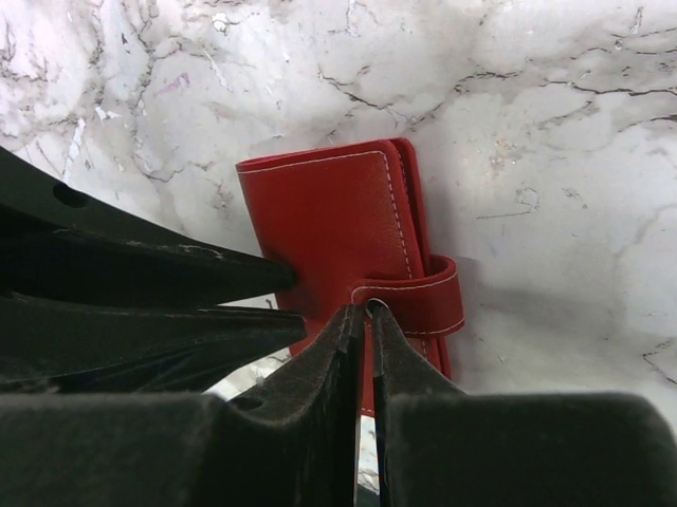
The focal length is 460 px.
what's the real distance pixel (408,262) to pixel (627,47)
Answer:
around 82 mm
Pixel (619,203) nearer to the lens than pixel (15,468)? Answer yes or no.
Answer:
no
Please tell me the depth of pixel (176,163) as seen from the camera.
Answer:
around 222 mm
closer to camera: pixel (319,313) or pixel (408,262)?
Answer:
pixel (408,262)
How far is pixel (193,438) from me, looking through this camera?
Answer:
around 34 mm
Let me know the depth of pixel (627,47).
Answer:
around 105 mm
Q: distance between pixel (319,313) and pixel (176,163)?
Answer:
around 103 mm
